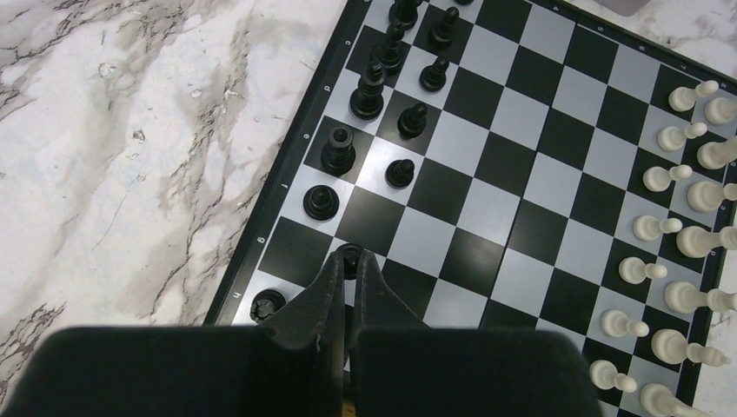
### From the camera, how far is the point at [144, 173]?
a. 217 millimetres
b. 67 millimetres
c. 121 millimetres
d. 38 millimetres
a. 217 millimetres

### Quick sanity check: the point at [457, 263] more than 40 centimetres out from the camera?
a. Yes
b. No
b. No

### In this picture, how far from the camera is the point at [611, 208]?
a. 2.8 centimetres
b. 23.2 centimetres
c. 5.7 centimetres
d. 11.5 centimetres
b. 23.2 centimetres

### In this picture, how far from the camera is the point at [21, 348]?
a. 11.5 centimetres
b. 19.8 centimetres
b. 19.8 centimetres

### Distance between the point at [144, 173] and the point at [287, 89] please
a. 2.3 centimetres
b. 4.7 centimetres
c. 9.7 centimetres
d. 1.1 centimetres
c. 9.7 centimetres

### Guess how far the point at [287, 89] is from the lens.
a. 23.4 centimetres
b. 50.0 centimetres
a. 23.4 centimetres

